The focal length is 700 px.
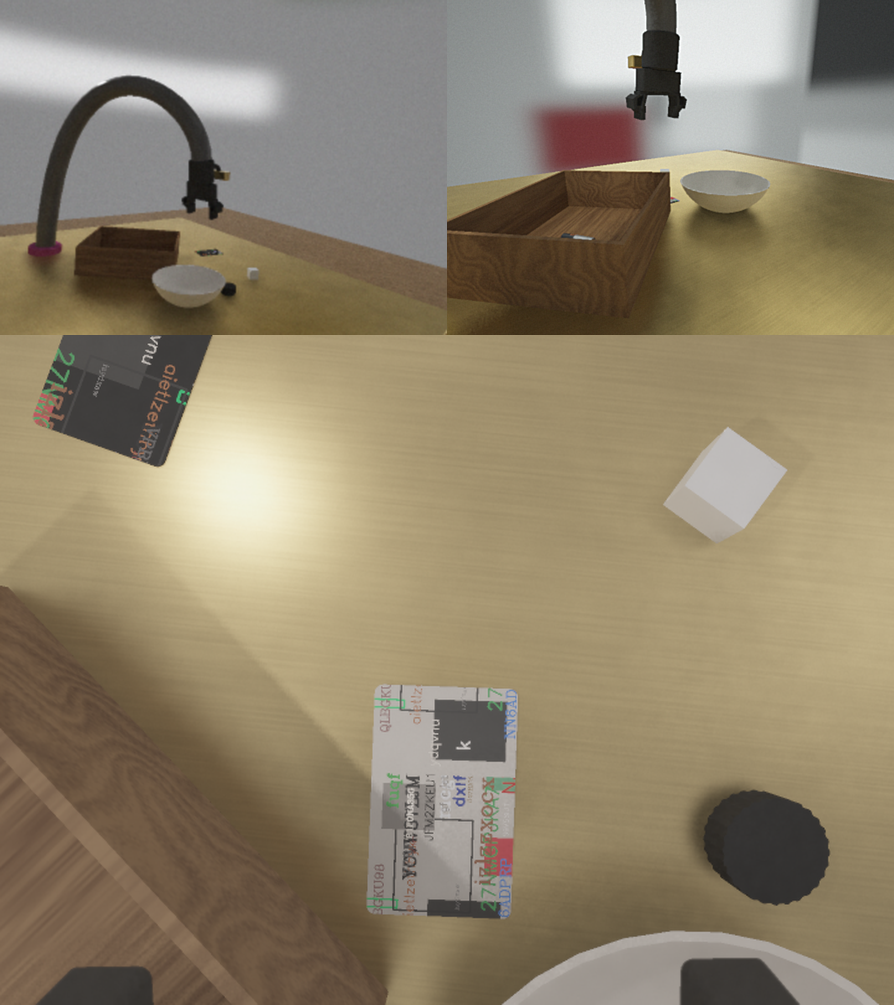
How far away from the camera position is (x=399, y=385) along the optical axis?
0.878 ft

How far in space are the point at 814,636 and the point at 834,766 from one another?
49mm

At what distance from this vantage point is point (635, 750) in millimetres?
263

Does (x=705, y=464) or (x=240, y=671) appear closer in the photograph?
(x=705, y=464)

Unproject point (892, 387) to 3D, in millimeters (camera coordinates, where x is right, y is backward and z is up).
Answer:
(169, -265, 107)

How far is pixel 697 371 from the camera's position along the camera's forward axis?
26.6 cm

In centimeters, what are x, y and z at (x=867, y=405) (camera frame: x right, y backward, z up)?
(16.0, -26.5, 10.0)

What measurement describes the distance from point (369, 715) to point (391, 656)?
24 mm

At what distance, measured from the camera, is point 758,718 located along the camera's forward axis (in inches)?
10.34

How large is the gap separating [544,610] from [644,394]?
9.1 centimetres

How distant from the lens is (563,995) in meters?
0.244

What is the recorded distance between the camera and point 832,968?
0.853 feet

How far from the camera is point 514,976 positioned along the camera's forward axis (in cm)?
26.1

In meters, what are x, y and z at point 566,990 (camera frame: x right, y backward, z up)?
(0.041, -0.242, -0.111)

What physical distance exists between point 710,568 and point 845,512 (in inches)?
2.17

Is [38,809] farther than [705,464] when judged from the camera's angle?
Yes

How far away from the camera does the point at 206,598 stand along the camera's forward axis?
266 millimetres

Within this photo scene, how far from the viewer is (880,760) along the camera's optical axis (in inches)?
10.30

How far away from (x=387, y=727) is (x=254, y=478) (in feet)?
0.354
